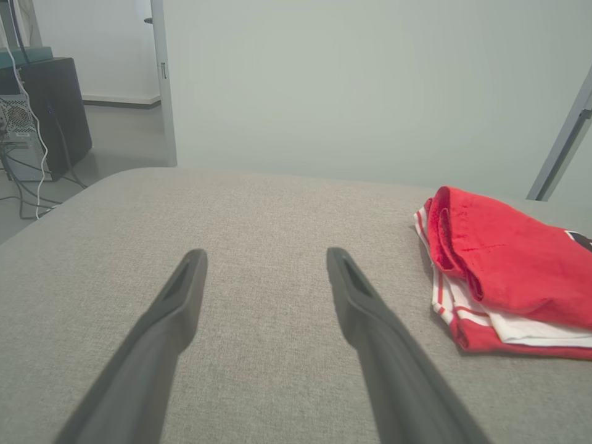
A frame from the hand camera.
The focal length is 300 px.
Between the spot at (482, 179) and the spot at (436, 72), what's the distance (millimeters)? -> ~303 millimeters
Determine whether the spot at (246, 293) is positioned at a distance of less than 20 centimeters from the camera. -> no
